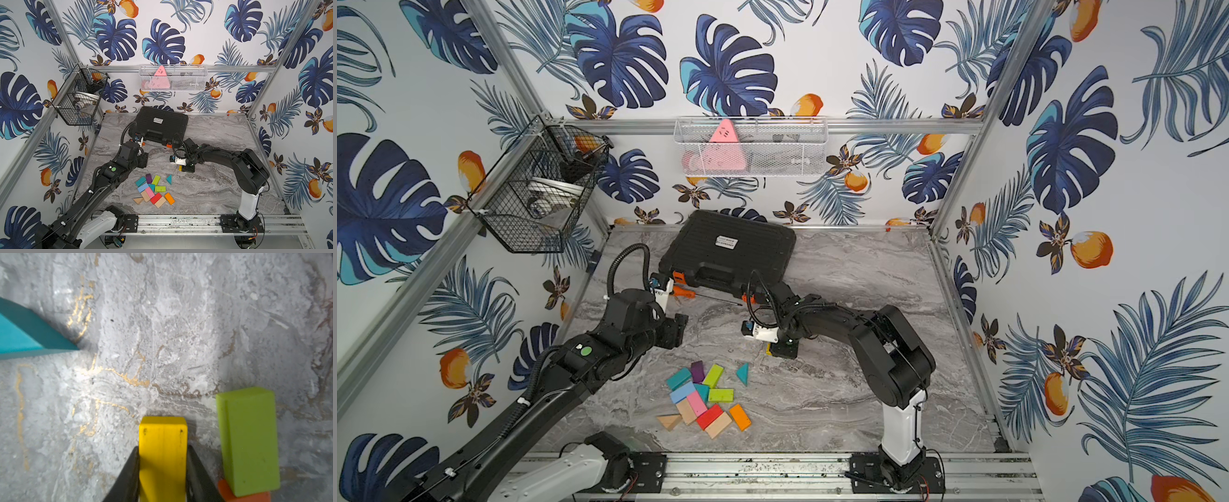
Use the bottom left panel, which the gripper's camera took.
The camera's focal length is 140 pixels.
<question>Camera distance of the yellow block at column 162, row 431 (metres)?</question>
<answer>About 0.080 metres</answer>
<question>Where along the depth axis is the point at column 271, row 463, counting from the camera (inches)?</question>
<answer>About 3.5 inches</answer>
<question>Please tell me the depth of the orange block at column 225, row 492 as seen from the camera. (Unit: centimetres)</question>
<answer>About 9.7 centimetres</answer>
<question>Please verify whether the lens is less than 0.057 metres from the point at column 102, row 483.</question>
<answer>No</answer>
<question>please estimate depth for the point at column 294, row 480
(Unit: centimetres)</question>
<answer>About 11.1 centimetres</answer>
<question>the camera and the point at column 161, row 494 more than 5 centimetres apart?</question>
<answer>Yes</answer>
